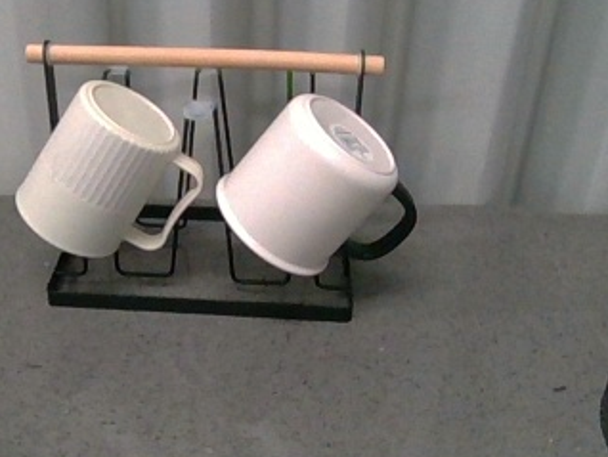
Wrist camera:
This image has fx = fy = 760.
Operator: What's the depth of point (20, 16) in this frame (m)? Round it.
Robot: 0.59 metres.
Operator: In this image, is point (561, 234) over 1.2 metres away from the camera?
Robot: No.
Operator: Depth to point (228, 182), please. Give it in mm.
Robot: 513 millimetres.
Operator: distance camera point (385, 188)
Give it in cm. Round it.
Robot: 48 centimetres.
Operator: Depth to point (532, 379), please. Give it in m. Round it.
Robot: 0.53 metres.
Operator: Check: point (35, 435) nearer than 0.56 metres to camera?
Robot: Yes.
